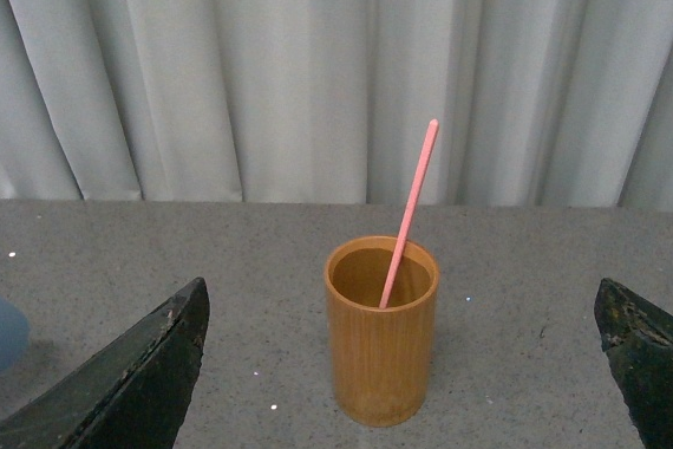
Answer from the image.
fingertip distance (the cup seen at (379, 345)) (meters)	0.24
